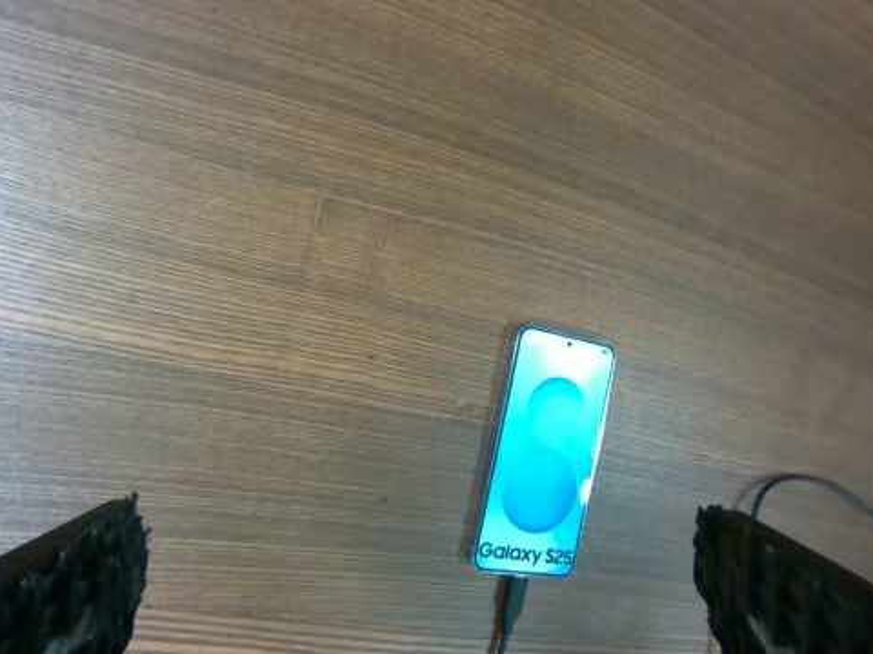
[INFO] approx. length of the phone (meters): 0.145
